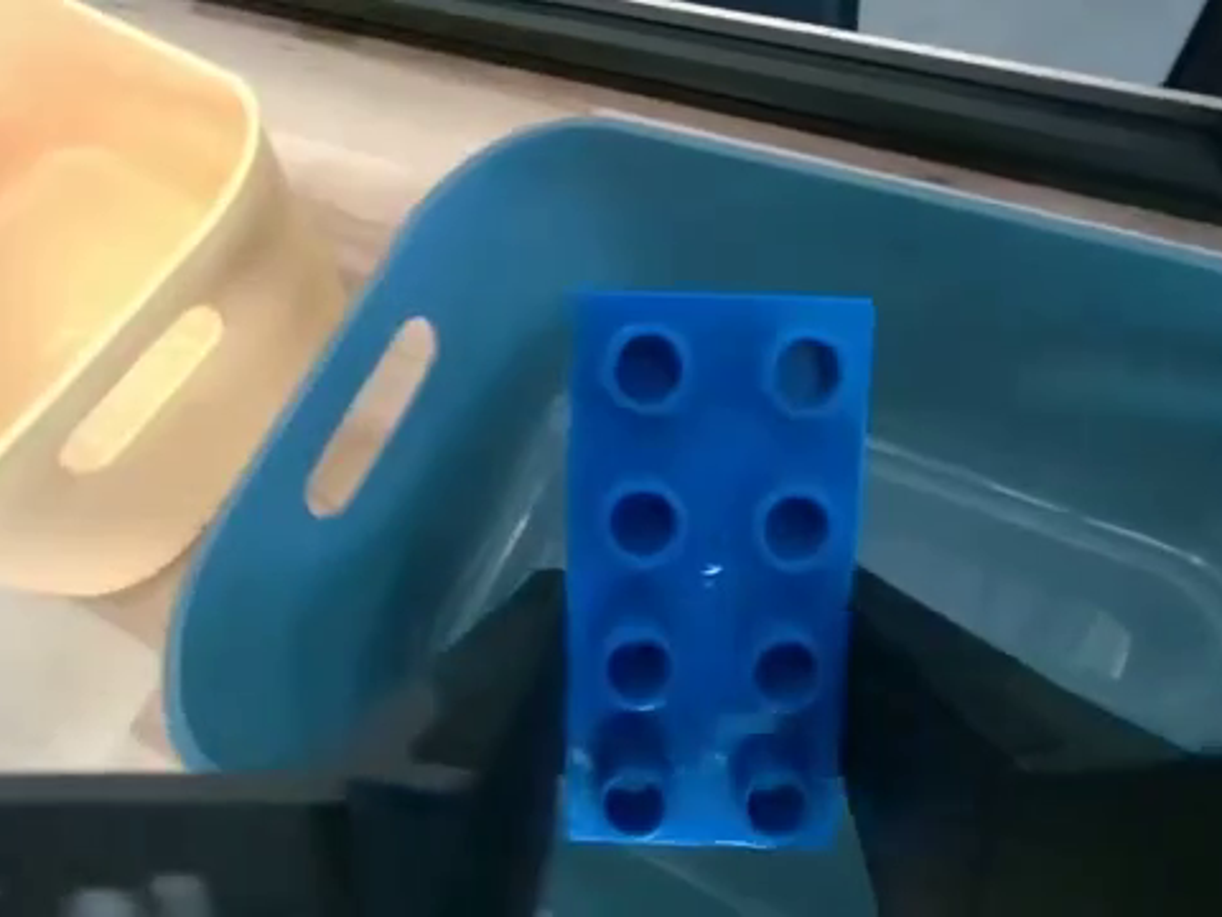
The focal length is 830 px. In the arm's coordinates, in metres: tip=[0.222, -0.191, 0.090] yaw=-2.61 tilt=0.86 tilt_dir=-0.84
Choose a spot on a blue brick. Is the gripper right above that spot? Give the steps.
Blue brick: at (721, 380)
Spot straight below the gripper: (683, 598)
Offset right in the picture ≈ 0.009 m
Offset up in the picture ≈ 0.012 m
Picture right, in the arm's axes = (cos(yaw), sin(yaw)) = (cos(-2.61), sin(-2.61)) = (-0.862, -0.507)
Picture up, in the arm's axes = (-sin(yaw), cos(yaw)) = (0.507, -0.862)
Move = offset right × picture right + offset up × picture up = 0.009 × (-0.862, -0.507) + 0.012 × (0.507, -0.862) = (-0.002, -0.015) m
New position = tip + move = (0.222, -0.191) + (-0.002, -0.015) = (0.220, -0.206) m
Length of the move = √((-0.002)² + (-0.015)²) = 0.015 m
Lined up (within 0.02 m)? 0.015 < 0.02, so yes
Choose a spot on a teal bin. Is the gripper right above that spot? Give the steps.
Teal bin: at (1139, 497)
Spot straight below the gripper: (683, 598)
Offset right in the picture ≈ 0.091 m
Offset up in the picture ≈ 0.040 m
Picture right, in the arm's axes = (cos(yaw), sin(yaw)) = (cos(-2.61), sin(-2.61)) = (-0.862, -0.507)
Picture up, in the arm's axes = (-sin(yaw), cos(yaw)) = (0.507, -0.862)
Move = offset right × picture right + offset up × picture up = 0.091 × (-0.862, -0.507) + 0.040 × (0.507, -0.862) = (-0.058, -0.081) m
New position = tip + move = (0.222, -0.191) + (-0.058, -0.081) = (0.164, -0.272) m
Length of the move = √((-0.058)² + (-0.081)²) = 0.100 m
Lined up (within 0.02 m)? 0.100 ≥ 0.02, so no
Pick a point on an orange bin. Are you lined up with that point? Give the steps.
Orange bin: at (64, 301)
Spot straight below the gripper: (683, 598)
Offset right in the picture ≈ -0.231 m
Offset up in the picture ≈ 0.153 m
Picture right, in the arm's axes = (cos(yaw), sin(yaw)) = (cos(-2.61), sin(-2.61)) = (-0.862, -0.507)
Picture up, in the arm's axes = (-sin(yaw), cos(yaw)) = (0.507, -0.862)
Move = offset right × picture right + offset up × picture up = -0.231 × (-0.862, -0.507) + 0.153 × (0.507, -0.862) = (0.277, -0.015) m
New position = tip + move = (0.222, -0.191) + (0.277, -0.015) = (0.499, -0.206) m
Length of the move = √(0.277² + (-0.015)²) = 0.277 m
Lined up (within 0.02 m)? 0.277 ≥ 0.02, so no
